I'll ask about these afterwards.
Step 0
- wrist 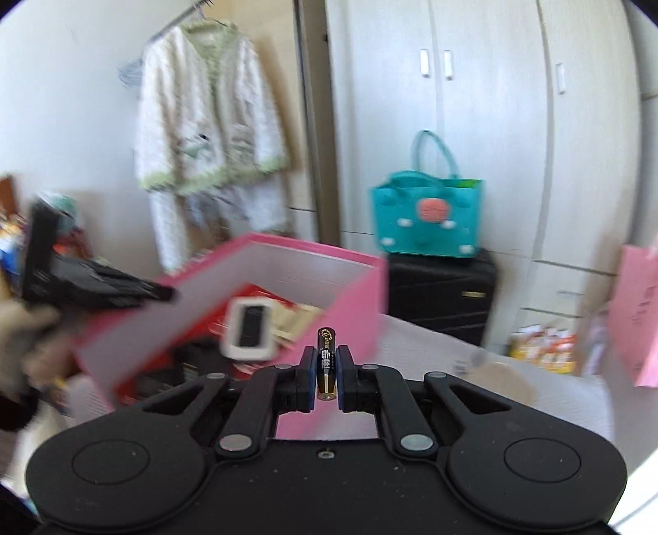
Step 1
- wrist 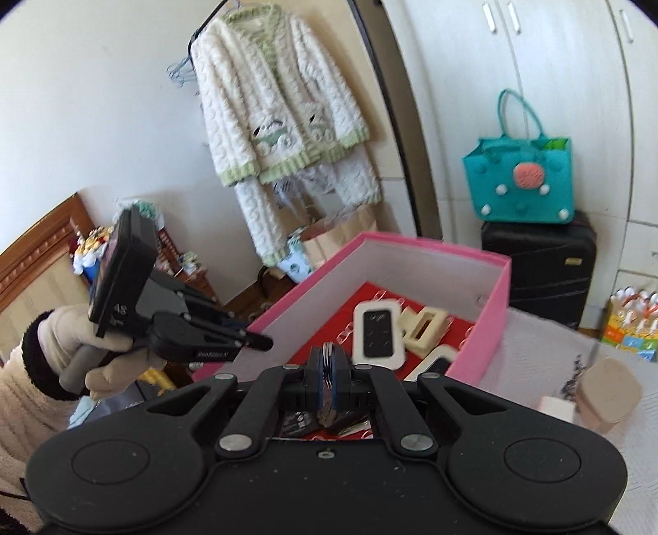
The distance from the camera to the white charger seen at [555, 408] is 22 cm.
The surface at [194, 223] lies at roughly 143 cm from the camera.
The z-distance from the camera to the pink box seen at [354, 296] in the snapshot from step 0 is 28 cm.
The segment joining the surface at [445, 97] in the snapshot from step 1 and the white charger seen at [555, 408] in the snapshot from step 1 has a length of 91 cm.
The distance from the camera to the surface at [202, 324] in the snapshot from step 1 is 25 cm.
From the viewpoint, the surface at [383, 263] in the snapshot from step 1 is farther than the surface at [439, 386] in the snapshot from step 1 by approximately 33 cm.
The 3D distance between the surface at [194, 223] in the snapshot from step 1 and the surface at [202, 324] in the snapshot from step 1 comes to 135 cm.
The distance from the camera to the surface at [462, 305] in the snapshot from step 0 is 82 cm.
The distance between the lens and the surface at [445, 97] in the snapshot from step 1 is 77 cm.
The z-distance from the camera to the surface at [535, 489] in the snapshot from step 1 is 4 cm.
